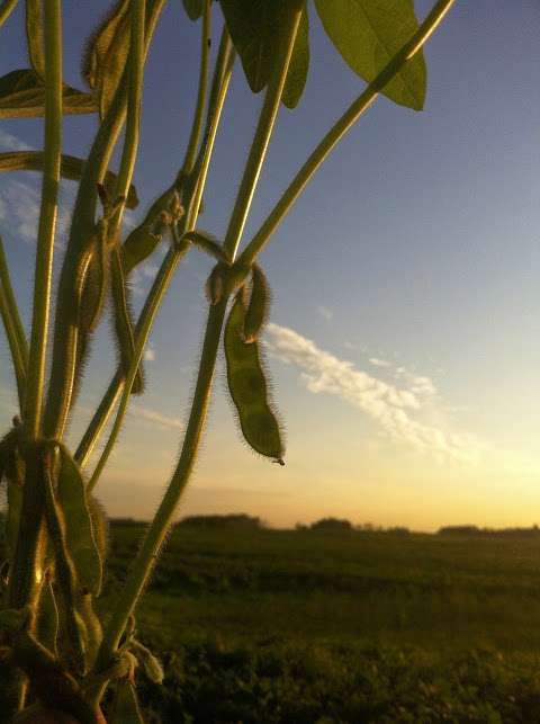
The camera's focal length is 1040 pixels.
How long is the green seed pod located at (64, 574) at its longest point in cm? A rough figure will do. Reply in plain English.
Taking its longest dimension, the green seed pod located at (64, 574) measures about 5 cm.

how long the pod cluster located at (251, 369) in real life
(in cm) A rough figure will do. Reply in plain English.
The maximum extent of the pod cluster located at (251, 369) is roughly 5 cm.

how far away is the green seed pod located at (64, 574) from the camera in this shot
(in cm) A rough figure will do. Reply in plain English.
Relative to the camera, the green seed pod located at (64, 574) sits at a depth of 25 cm.

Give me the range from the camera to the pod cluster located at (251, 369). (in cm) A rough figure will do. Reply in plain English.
The picture puts the pod cluster located at (251, 369) at a depth of 28 cm.

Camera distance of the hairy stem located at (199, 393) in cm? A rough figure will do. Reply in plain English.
The hairy stem located at (199, 393) has a depth from the camera of 26 cm.

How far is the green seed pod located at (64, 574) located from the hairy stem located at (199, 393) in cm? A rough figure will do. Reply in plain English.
Going straight from the green seed pod located at (64, 574) to the hairy stem located at (199, 393) covers 5 cm.

